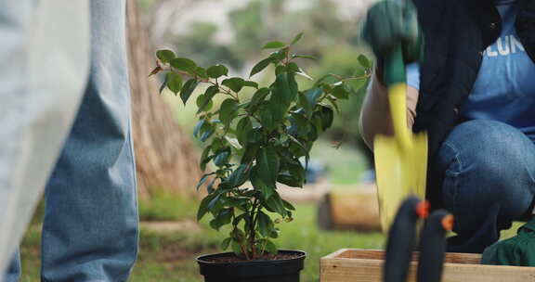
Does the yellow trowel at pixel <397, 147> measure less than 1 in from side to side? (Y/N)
N.

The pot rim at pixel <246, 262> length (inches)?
7.3 in.

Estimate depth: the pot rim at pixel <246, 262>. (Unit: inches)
66.6 in.

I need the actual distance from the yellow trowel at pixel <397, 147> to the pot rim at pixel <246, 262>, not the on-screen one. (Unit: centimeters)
39.4 cm.

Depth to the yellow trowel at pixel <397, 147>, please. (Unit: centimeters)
141.3 cm.

